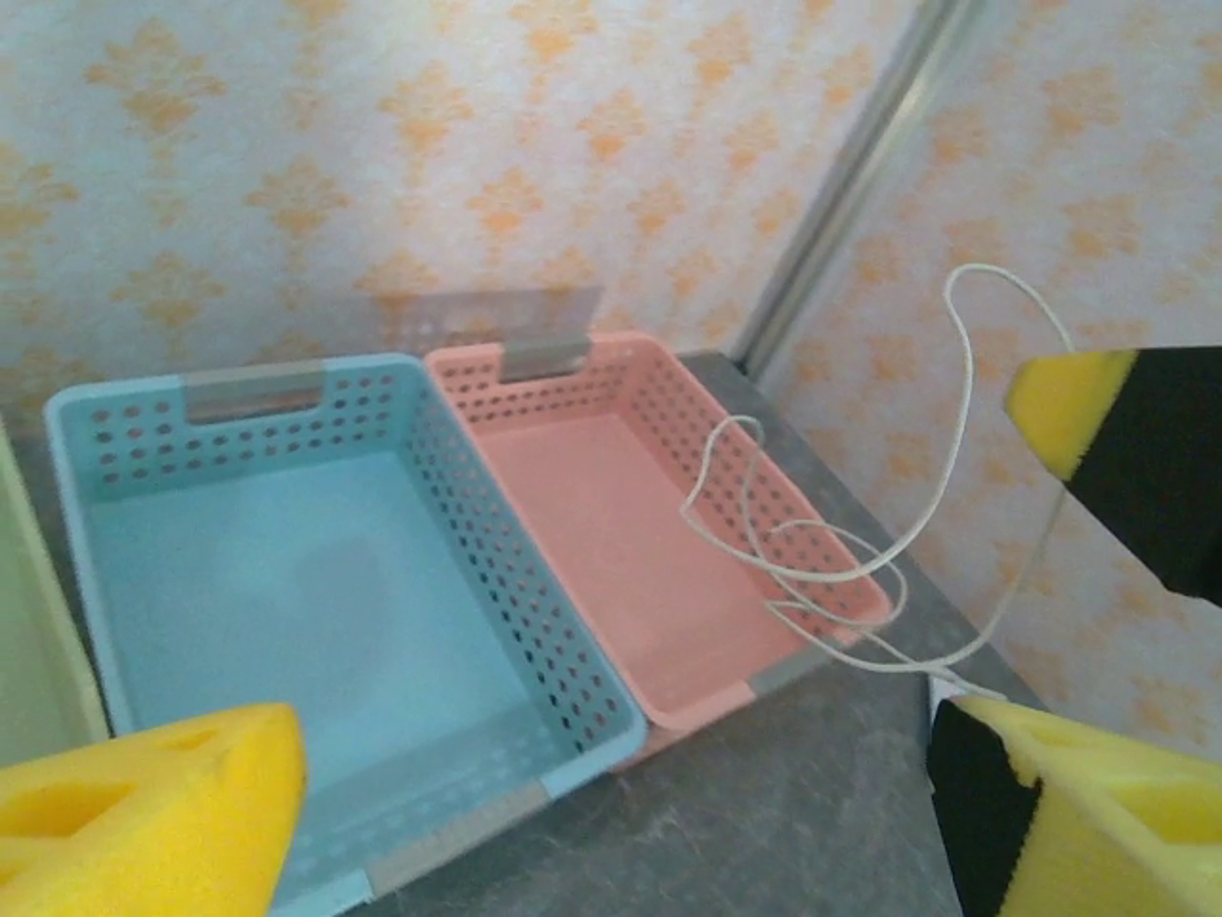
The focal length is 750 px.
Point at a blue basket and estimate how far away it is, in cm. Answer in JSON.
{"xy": [294, 533], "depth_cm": 46.7}
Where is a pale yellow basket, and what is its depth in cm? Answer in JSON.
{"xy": [48, 688], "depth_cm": 35.9}
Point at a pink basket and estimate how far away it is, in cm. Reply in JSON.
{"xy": [592, 449], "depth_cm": 61.6}
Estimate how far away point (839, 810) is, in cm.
46.2
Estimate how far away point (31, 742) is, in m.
0.342
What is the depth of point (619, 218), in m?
0.601
